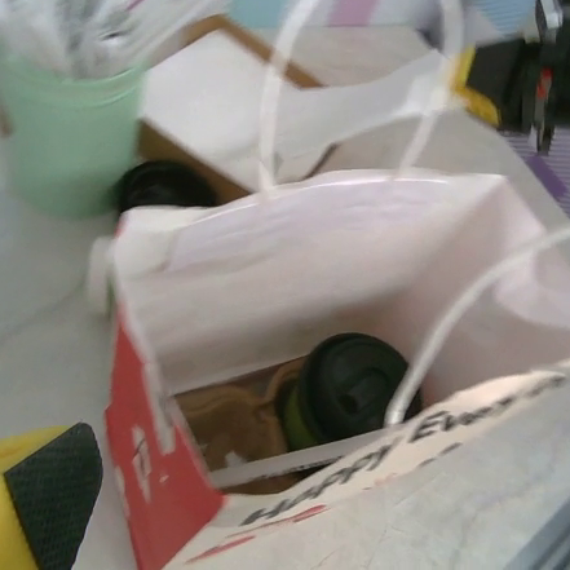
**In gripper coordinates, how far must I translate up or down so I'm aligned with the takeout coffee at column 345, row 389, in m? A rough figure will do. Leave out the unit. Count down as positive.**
0.15

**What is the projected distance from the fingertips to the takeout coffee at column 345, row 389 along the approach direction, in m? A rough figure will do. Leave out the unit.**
0.19

